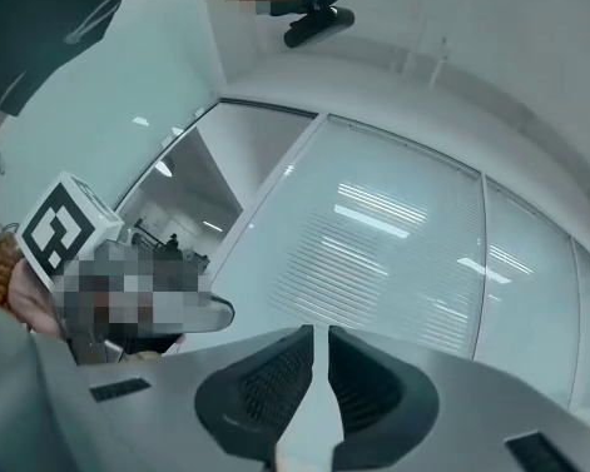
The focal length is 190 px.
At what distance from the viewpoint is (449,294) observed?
610mm

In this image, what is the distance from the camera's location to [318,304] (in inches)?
25.70

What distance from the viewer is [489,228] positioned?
684mm

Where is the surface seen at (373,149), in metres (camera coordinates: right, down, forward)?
(0.445, -0.501, 0.966)

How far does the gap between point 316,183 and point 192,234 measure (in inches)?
128.12

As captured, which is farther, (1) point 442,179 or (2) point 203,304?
(1) point 442,179

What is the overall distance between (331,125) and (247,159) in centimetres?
113.6

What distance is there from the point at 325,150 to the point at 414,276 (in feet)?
2.536

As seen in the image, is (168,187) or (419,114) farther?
(168,187)

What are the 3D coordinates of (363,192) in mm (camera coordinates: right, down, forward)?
(325, -210, 844)

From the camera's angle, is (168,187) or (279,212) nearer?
(279,212)

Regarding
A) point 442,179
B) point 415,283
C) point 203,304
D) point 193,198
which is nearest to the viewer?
point 203,304

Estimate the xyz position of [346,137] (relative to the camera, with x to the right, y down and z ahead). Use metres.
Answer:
(0.296, -0.593, 1.018)

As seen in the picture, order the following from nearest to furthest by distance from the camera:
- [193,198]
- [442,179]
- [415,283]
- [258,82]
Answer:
[415,283] → [442,179] → [258,82] → [193,198]

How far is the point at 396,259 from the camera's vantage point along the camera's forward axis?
69.9 cm

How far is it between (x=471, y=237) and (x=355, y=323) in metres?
0.724

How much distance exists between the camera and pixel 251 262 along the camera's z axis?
0.730 metres

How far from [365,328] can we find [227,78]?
7.028ft

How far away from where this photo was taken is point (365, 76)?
51.57 inches

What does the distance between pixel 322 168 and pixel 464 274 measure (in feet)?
2.773

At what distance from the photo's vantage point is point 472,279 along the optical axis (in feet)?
2.014

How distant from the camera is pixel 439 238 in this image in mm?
716

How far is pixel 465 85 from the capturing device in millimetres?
1072
